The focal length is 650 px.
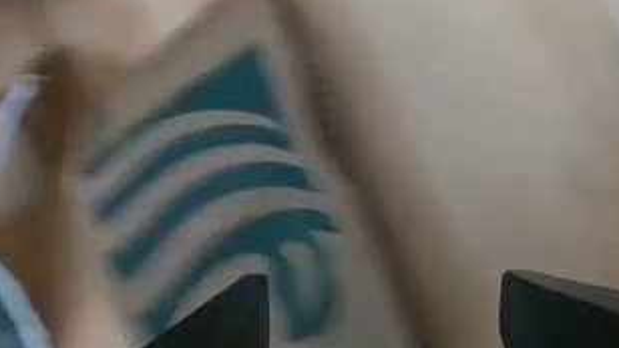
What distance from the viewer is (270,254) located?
0.123m

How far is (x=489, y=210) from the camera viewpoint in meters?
0.118

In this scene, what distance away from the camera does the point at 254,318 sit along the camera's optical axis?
88 millimetres

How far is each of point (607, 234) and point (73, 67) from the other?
0.134m

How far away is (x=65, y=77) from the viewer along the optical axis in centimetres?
17.0

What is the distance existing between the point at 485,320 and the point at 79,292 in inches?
4.07

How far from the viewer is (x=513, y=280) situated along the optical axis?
0.092 metres

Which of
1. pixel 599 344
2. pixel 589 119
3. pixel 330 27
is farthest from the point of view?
pixel 330 27

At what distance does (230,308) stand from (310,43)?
7.1 cm

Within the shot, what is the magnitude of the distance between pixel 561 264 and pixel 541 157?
1.9 centimetres

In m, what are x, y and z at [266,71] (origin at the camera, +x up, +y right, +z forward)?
(0.019, -0.008, 0.123)

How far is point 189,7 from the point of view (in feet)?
0.503

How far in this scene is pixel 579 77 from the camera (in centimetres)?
11.2

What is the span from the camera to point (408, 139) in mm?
126

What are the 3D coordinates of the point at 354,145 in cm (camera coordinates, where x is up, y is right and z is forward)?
(0.6, 0.9, 13.2)

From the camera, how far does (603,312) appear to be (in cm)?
7.2

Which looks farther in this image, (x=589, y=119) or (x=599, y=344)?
(x=589, y=119)

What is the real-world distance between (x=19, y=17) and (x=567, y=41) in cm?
14.5

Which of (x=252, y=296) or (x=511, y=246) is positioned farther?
(x=511, y=246)

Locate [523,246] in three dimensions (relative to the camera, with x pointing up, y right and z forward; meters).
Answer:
(-0.013, 0.038, 0.115)

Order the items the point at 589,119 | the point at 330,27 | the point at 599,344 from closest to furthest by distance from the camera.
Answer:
the point at 599,344, the point at 589,119, the point at 330,27
